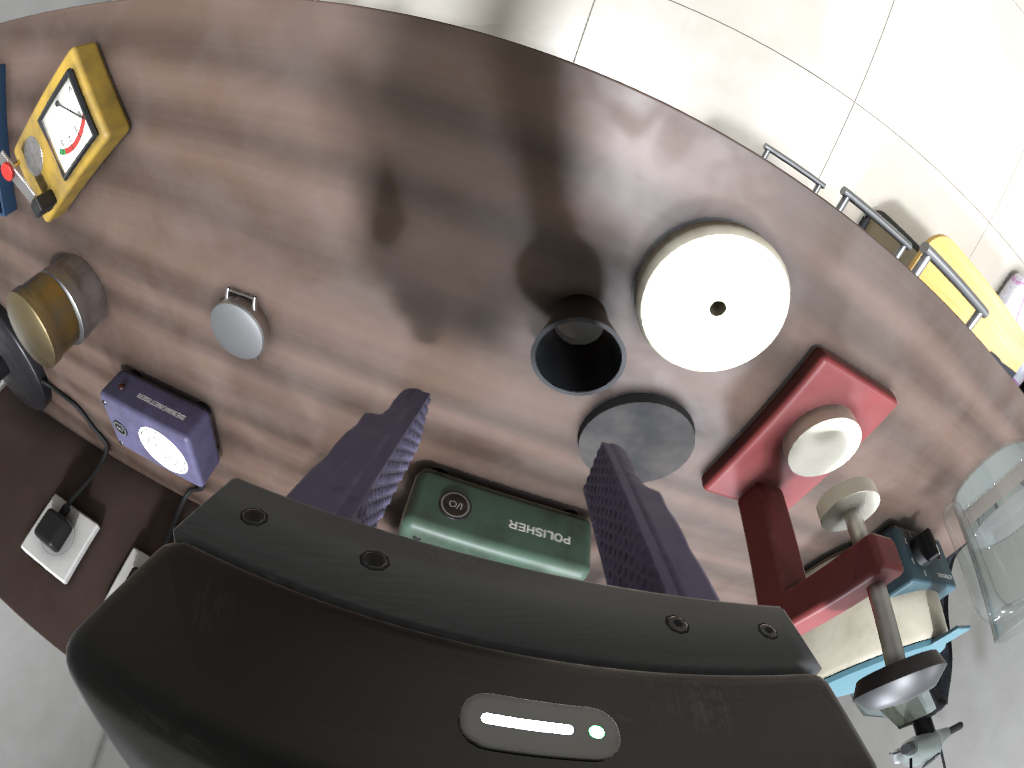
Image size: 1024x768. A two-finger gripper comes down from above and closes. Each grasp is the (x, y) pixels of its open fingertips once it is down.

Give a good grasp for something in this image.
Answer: [[209, 283], [277, 358]]

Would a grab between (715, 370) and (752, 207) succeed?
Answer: Yes

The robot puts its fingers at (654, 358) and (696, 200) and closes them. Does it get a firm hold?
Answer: Yes

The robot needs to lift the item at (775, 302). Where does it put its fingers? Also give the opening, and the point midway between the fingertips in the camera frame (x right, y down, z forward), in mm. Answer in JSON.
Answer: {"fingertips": [[676, 369], [687, 202]], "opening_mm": 90, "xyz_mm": [80, -42, 202]}

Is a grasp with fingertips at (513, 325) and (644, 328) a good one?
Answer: Yes

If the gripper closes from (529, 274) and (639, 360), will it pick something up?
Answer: Yes

